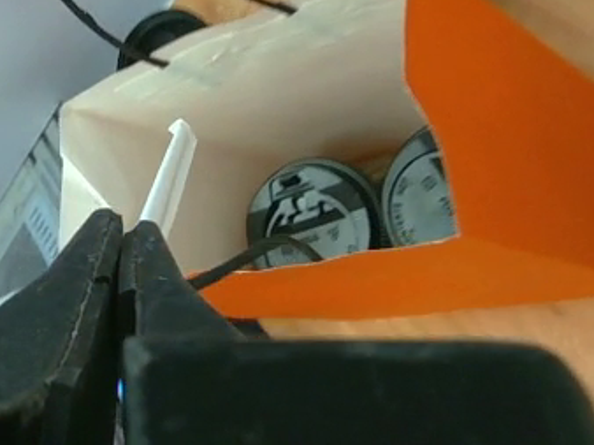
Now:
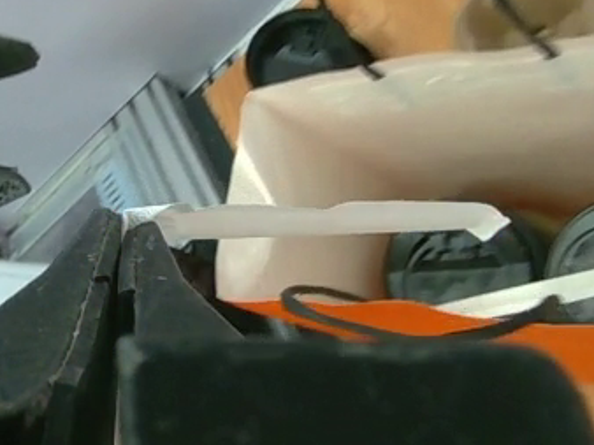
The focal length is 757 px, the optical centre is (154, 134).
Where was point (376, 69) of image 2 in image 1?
[157, 58]
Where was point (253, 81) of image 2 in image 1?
hidden
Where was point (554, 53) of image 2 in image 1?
[291, 8]
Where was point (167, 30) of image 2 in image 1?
[58, 59]
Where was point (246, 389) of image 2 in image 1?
on the gripper
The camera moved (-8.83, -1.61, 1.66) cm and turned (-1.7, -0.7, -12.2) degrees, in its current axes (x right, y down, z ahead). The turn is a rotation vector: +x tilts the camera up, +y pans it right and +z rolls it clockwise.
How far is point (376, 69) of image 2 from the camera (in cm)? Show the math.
Same point in image 1: (157, 58)
Lens distortion: small
Without the rotation = (157, 58) rotated by (1.7, 0.7, 12.2) degrees = (185, 39)
Parallax in x = 185 - 376 = -191 px
Pixels from centre = 185 - 154 = 31 px
Depth = (focal length * move right - pixels from centre * move ahead) / parallax = (757 * (-8.83) - 31 * 1.66) / (-191) = (-6684.31 - 51.46) / (-191) = -6735.77 / (-191) = 35.3 cm
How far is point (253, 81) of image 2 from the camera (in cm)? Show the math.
Same point in image 1: hidden, so can't triangulate
Depth by eye: about 65.2 cm
